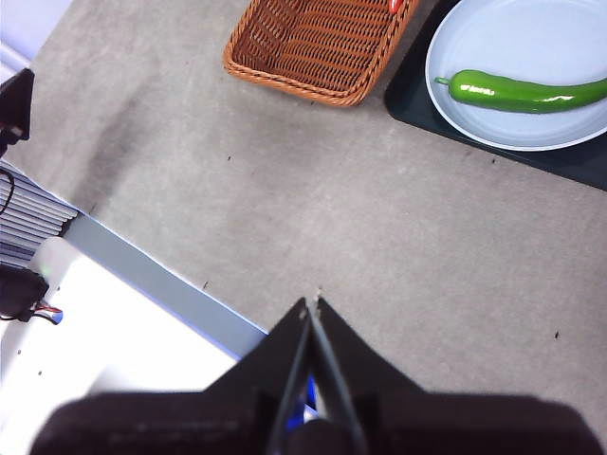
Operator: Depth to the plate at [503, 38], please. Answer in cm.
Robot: 43.2
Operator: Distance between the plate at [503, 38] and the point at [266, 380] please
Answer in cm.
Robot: 45.9
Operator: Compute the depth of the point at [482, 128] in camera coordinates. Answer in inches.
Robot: 16.3
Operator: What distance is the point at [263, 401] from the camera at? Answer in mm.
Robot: 62
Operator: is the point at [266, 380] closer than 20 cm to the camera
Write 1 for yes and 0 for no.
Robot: 1
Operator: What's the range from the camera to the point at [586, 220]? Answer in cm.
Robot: 36.6
